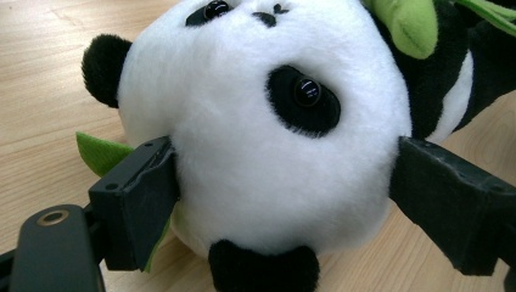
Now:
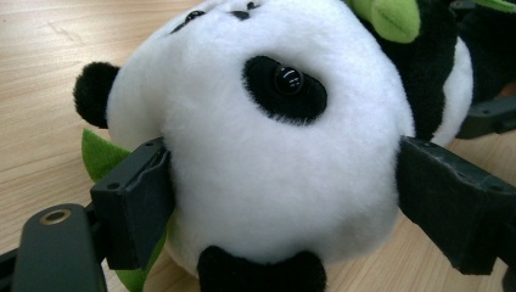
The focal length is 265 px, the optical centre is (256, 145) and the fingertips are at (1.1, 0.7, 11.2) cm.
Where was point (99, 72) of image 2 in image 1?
[109, 47]
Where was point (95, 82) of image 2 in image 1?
[105, 59]
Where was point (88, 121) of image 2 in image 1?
[97, 98]
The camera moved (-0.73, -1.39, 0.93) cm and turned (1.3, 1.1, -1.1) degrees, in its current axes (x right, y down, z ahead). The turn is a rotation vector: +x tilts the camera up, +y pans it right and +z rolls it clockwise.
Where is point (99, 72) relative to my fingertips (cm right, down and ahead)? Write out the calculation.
Match in image 1: (109, 47)
Lens distortion: small
Without the rotation = (109, 47) rotated by (-1.3, -1.1, 1.1) degrees = (105, 50)
Shift in y = 50 − 72 = -22 px
Pixels from centre = 50 − 145 = -95 px
Depth = (focal length × move down − pixels from centre × move ahead) ÷ shift = (265 × (-1.39) − (-95) × 0.93) ÷ (-22) = (-368.35 − (-88.35)) ÷ (-22) = -280 ÷ (-22) = 12.7 cm
Right of the camera = (x − centre x) × depth ÷ focal length = (99 − 256) × 12.7 ÷ 265 = -7.5 cm
Down from the camera = (y − centre y) × depth ÷ focal length = (72 − 145) × 12.7 ÷ 265 = -3.5 cm
From the fingertips = (right, down, depth) − fingertips = (-7.5, -3.5, 12.7) − (1.1, 0.7, 11.2) = (-8.6, -4.2, 1.5) cm
Between the fingers? no
